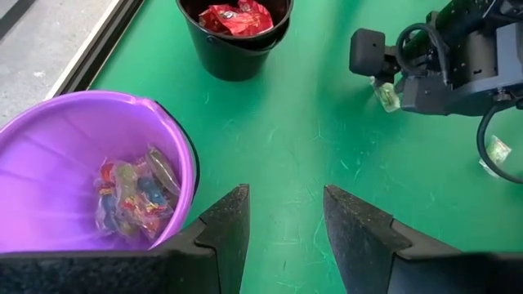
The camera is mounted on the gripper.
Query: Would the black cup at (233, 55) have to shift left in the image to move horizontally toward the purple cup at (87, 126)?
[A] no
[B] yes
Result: B
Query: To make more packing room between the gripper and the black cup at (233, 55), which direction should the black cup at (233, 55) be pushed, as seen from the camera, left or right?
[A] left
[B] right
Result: A
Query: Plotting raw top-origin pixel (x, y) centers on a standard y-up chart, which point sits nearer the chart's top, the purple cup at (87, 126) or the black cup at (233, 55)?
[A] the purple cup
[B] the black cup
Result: A
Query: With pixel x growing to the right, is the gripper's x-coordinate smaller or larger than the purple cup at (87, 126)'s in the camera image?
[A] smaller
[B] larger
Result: B
